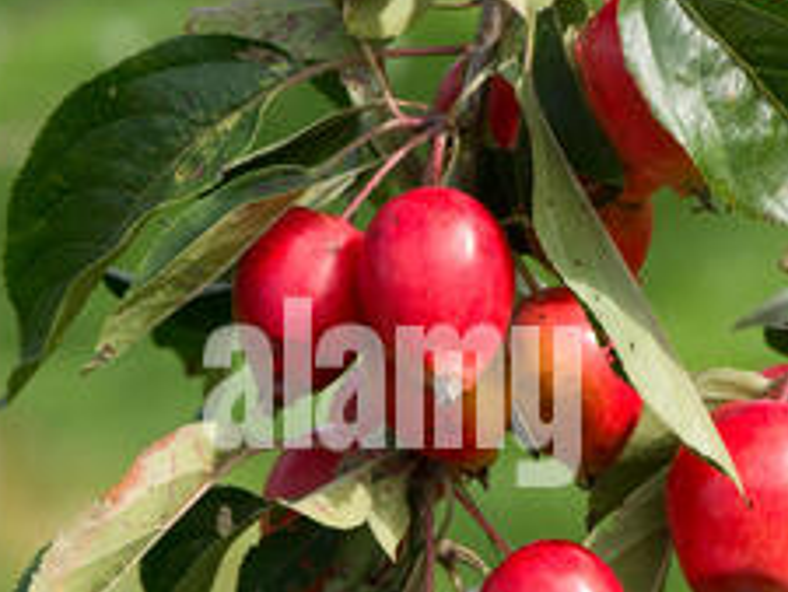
est. length of the green leaf at (611, 292) ... 3.1 inches
the green leaf at (611, 292) depth (from camera) ... 26.4 inches
